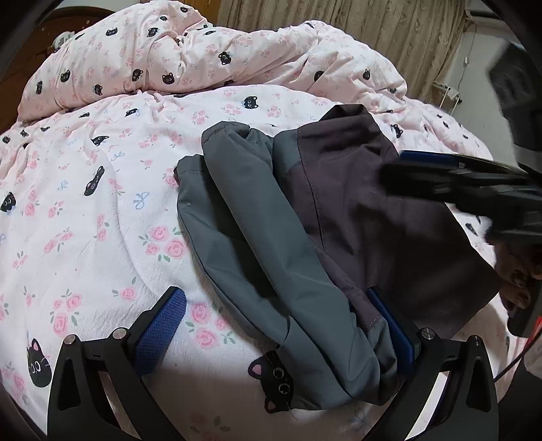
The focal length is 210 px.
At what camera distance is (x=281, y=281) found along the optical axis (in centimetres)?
8.5

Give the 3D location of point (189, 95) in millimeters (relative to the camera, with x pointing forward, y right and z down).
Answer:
(303, -153, -247)

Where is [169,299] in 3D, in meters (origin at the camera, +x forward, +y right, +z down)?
(0.081, -0.046, 0.031)

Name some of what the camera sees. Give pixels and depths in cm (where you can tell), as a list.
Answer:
- curtain [372,30]
- pink cat-print sheet [101,210]: 11.3 cm

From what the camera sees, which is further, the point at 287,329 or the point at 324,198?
the point at 324,198

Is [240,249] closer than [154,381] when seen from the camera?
No

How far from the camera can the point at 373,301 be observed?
0.09m

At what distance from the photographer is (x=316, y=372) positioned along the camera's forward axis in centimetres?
6.7

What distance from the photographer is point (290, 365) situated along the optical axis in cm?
7.3

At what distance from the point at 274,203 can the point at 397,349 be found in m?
0.09

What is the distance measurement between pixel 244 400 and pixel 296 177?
0.387ft

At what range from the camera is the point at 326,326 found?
0.245 ft

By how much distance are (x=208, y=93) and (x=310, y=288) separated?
15.46 inches

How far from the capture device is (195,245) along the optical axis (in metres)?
0.11

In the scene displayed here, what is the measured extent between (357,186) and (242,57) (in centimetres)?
37.0

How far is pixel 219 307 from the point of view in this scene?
3.66 inches

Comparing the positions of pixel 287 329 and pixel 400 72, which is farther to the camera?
pixel 400 72

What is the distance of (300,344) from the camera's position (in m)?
0.07
